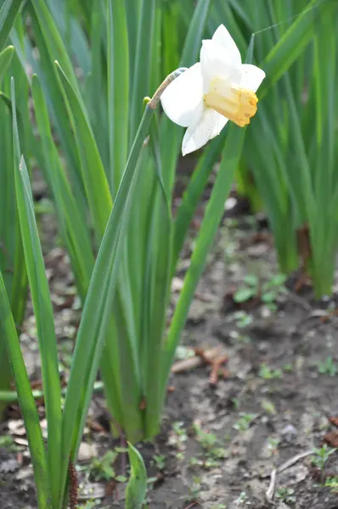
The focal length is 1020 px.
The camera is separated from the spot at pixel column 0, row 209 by 34.7 inches.
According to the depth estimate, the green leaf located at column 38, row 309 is 29.1 inches from the camera.
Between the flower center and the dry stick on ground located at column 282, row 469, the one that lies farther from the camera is the dry stick on ground.
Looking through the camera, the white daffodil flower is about 25.8 inches away.
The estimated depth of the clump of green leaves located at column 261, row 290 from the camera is 44.8 inches.
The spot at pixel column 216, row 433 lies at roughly 36.4 inches from the camera.
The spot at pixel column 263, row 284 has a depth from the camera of 45.5 inches.
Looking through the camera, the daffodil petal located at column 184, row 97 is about 25.6 inches away.
